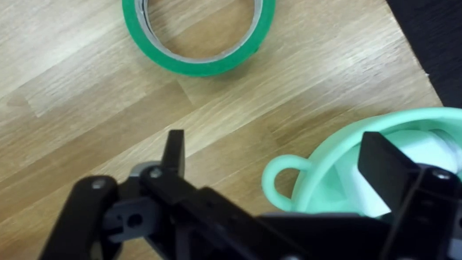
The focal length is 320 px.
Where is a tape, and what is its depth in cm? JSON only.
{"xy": [132, 0], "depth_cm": 21.0}
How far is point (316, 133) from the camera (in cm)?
23.6
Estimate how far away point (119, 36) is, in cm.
23.7
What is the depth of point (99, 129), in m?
0.242
